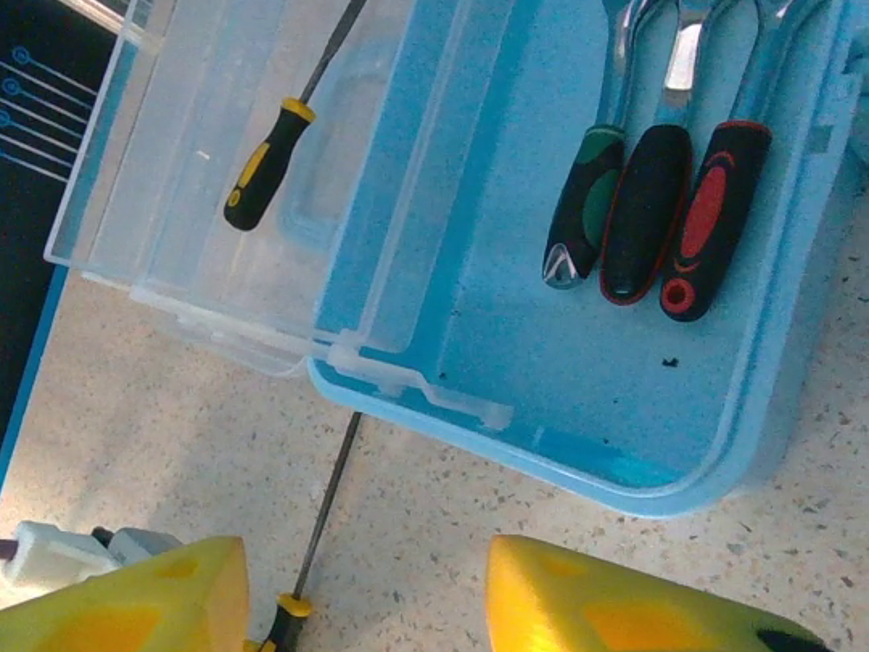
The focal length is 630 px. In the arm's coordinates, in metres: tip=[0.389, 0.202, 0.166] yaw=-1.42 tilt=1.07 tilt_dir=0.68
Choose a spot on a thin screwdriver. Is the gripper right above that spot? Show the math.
Thin screwdriver: pixel (295, 609)
Where the gripper would land: (693, 582)
Gap right in the image ≈ -0.179 m
Gap up in the image ≈ -0.007 m
Image right, in the arm's axes = (cos(yaw), sin(yaw)) = (cos(-1.42), sin(-1.42)) = (0.150, -0.989)
Image up, in the arm's axes = (-sin(yaw), cos(yaw)) = (0.989, 0.150)
Move = gap right * image right + gap up * image up = -0.179 * (0.150, -0.989) + (-0.007) * (0.989, 0.150) = (-0.034, 0.176) m
Target = tip + move = (0.389, 0.202) + (-0.034, 0.176) = (0.355, 0.378) m
Length of the move = sqrt((-0.034)^2 + 0.176^2) = 0.179 m
Lined up (within 0.02 m)? 0.179 >= 0.02, so no
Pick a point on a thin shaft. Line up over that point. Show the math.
Thin shaft: pixel (313, 541)
Where the gripper would land: (693, 582)
Gap right in the image ≈ -0.174 m
Gap up in the image ≈ 0.023 m
Image right, in the arm's axes = (cos(yaw), sin(yaw)) = (cos(-1.42), sin(-1.42)) = (0.150, -0.989)
Image up, in the arm's axes = (-sin(yaw), cos(yaw)) = (0.989, 0.150)
Move = gap right * image right + gap up * image up = -0.174 * (0.150, -0.989) + 0.023 * (0.989, 0.150) = (-0.003, 0.176) m
Target = tip + move = (0.389, 0.202) + (-0.003, 0.176) = (0.386, 0.378) m
Length of the move = sqrt((-0.003)^2 + 0.176^2) = 0.176 m
Lined up already (within 0.02 m)? 0.176 >= 0.02, so no
